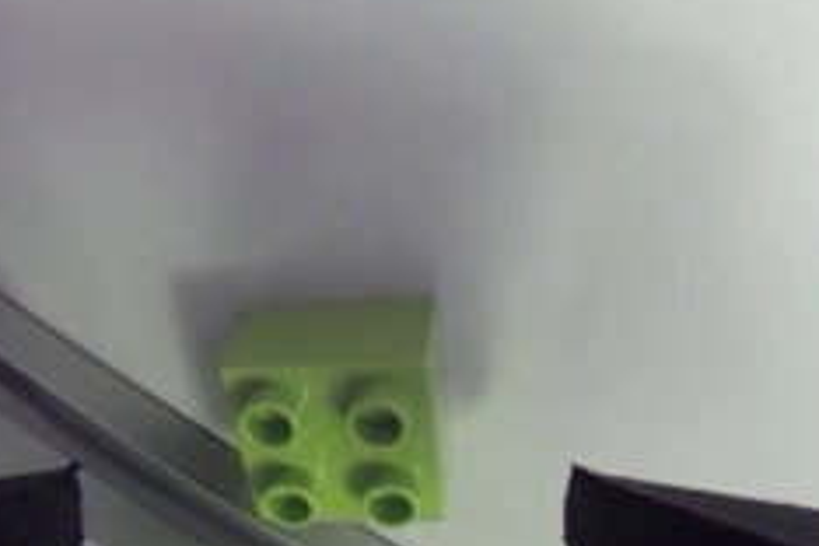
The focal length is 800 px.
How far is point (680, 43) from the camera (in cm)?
10.0
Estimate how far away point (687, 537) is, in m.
0.073
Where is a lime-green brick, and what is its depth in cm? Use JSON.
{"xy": [337, 411], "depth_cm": 11.4}
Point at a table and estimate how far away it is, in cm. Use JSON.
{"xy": [715, 47], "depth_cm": 9.9}
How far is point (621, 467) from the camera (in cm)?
13.5
